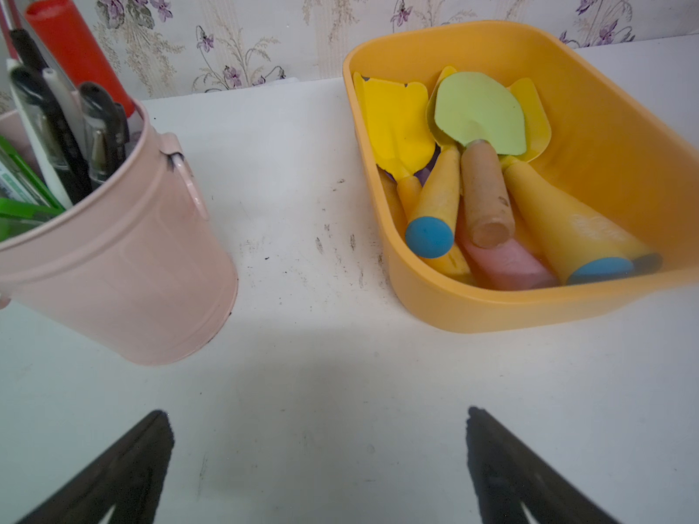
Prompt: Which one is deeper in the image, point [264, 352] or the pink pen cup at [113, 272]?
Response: point [264, 352]

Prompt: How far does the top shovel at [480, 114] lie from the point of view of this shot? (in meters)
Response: 0.243 m

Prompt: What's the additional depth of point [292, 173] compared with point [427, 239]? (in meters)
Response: 0.107 m

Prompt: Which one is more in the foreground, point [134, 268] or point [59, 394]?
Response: point [134, 268]

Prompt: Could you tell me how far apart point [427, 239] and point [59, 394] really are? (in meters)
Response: 0.238 m

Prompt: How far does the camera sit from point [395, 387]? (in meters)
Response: 0.169 m

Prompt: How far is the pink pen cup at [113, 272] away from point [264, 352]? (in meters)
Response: 0.093 m

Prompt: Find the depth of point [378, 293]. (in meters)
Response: 0.201 m

